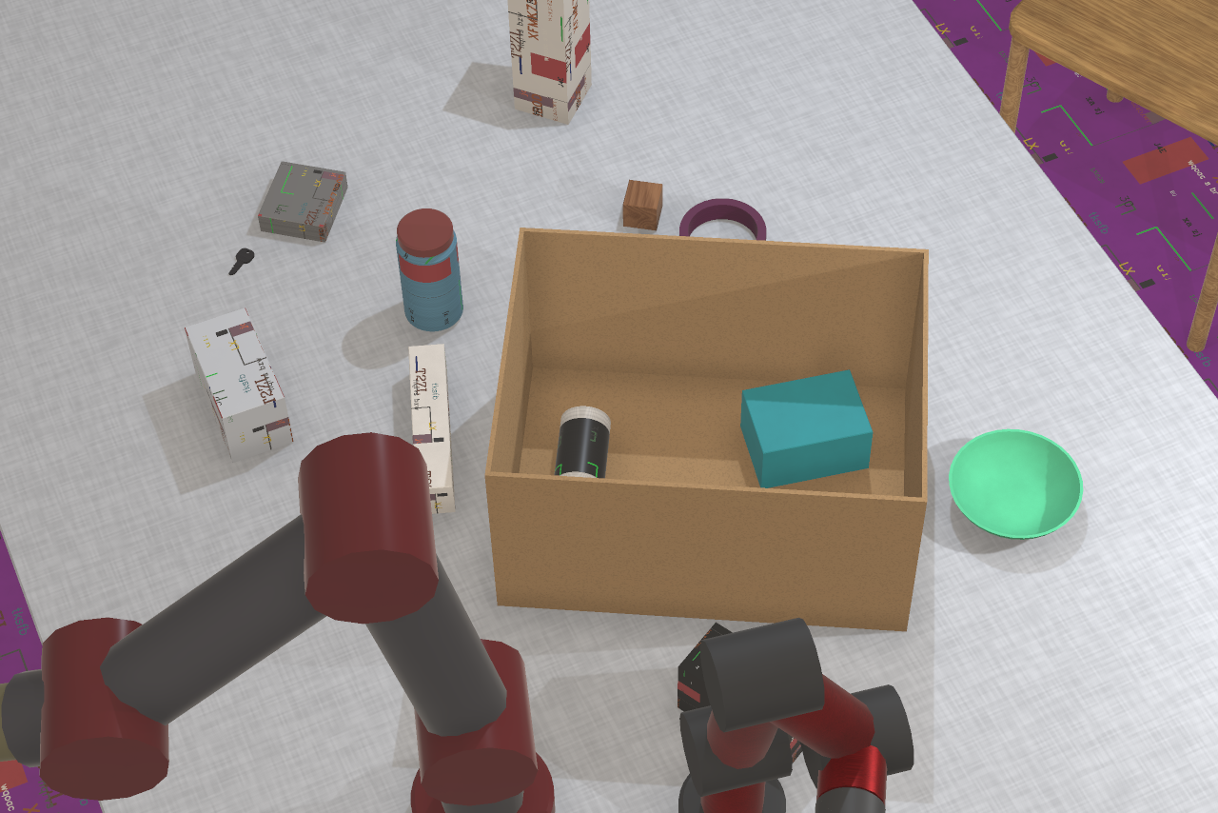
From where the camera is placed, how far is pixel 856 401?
7.964 feet

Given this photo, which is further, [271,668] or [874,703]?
[271,668]

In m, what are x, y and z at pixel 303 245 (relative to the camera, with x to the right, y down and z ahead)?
(-0.337, -0.177, 2.652)

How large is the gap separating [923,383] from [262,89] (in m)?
0.95

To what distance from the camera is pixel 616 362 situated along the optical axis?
252.1 cm

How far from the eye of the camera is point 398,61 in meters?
2.82

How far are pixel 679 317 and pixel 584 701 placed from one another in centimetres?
41.3

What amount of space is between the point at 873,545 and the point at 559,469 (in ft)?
1.15

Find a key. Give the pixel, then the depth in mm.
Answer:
(242, 259), 2636 mm

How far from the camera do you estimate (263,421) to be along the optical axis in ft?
8.01

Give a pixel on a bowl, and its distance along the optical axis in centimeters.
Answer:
[1015, 484], 243.9 centimeters

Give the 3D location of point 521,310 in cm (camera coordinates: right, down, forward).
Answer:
(-8.6, -9.5, 239.1)

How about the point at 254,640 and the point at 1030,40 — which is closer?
the point at 254,640

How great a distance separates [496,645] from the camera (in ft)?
6.88

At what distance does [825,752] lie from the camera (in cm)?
201.0

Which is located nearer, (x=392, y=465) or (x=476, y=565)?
(x=392, y=465)

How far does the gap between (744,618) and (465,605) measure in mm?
273

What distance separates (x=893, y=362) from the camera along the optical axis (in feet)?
8.14

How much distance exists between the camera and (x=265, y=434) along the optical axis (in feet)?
8.07
